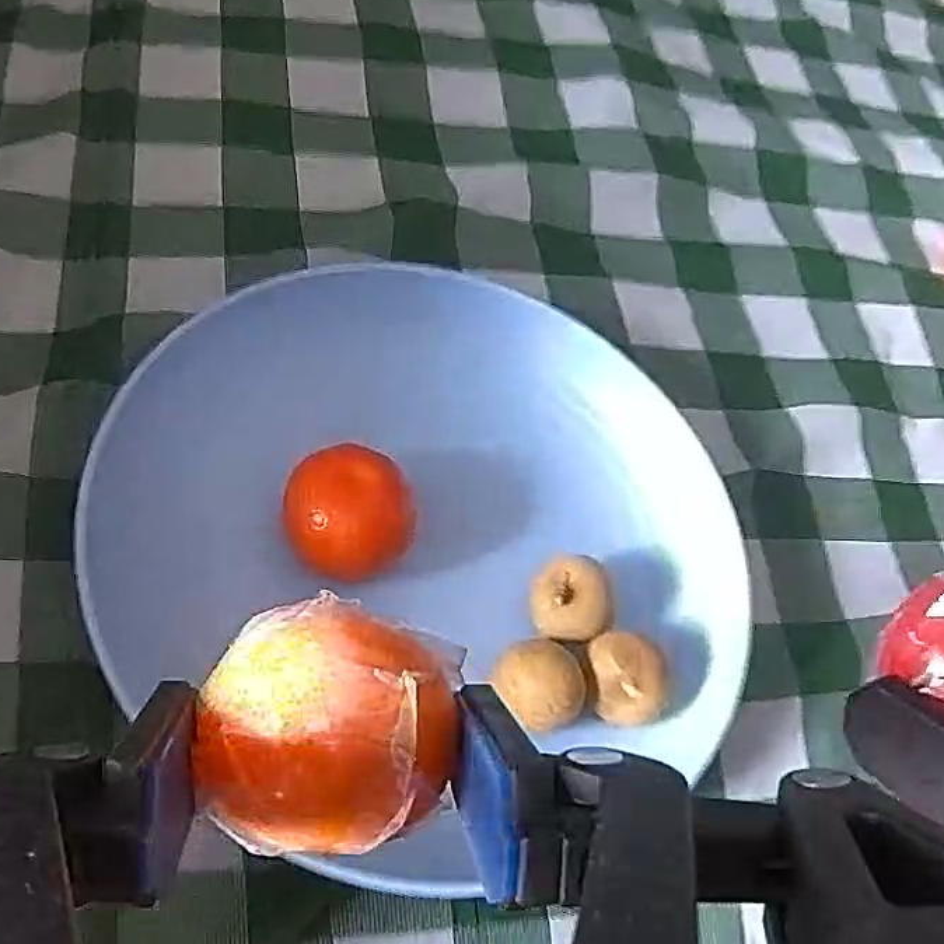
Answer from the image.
### Suppose you trimmed away the left half of the picture. Would most of the wrapped orange-yellow apple remain?
No

### Could the gripper sweep through the whole left half of the photo and hit the wrapped orange-yellow apple?
Yes

### Suppose the wrist-camera picture is spun 180 degrees. Of the small orange tomato at 346,509 or the wrapped orange-yellow apple, which ends up closer to the image's bottom?
The small orange tomato

### If pixels are streamed from the bottom row upward, does the small orange tomato at 346,509 arrive before the wrapped orange-yellow apple?
No

